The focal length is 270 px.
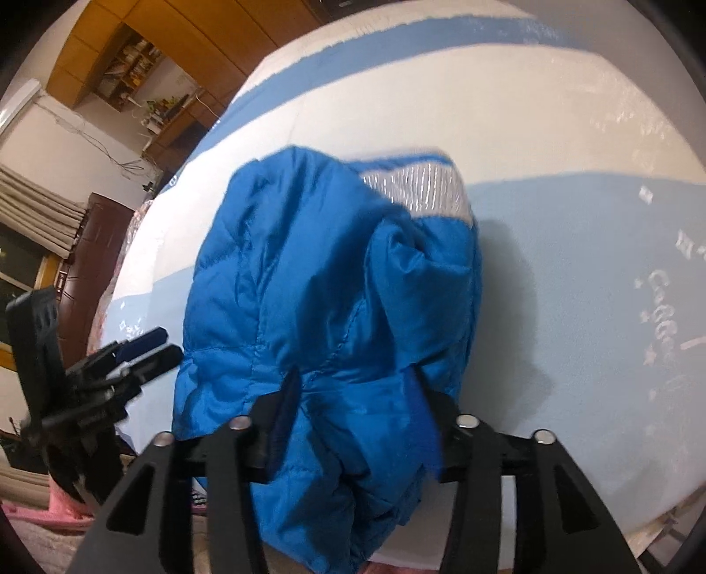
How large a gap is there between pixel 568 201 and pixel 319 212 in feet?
0.626

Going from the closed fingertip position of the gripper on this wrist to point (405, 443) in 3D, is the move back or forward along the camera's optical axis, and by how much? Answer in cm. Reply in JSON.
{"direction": "back", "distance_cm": 2.2}

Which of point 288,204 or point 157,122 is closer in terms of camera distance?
point 288,204

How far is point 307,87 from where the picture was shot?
0.398m

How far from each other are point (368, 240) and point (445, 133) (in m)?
0.196

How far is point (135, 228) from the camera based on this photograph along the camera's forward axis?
1630mm

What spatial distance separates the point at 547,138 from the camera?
17.1 cm

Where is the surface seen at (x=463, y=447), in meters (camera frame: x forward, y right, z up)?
(0.066, 0.032, -0.043)

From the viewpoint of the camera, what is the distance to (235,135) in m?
0.461

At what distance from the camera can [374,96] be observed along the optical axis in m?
0.296

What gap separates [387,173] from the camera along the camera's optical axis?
0.149 meters

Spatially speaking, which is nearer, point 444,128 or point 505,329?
point 505,329

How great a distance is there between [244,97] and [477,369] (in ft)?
2.774

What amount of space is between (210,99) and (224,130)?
188.9 centimetres

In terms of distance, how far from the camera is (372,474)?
0.101 meters

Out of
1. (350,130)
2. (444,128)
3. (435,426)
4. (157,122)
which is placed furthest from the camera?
(157,122)

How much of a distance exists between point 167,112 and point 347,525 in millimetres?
3421

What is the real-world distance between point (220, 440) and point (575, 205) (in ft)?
0.837

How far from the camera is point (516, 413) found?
134 millimetres

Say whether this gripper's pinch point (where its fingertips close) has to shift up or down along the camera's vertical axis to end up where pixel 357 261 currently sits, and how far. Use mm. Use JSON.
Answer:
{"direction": "up", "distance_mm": 54}

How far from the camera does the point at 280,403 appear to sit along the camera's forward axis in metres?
0.086

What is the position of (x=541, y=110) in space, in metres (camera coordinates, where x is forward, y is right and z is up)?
(0.181, 0.203, 0.203)

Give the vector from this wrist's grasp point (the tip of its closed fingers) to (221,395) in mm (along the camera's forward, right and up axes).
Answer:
(16, -81, -22)

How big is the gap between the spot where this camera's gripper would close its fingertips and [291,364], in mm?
32

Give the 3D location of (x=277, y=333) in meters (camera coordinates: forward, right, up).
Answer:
(0.130, -0.037, -0.016)

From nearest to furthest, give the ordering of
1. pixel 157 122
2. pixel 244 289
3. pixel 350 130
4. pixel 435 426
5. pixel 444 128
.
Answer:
pixel 435 426
pixel 244 289
pixel 444 128
pixel 350 130
pixel 157 122

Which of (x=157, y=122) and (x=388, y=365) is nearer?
(x=388, y=365)
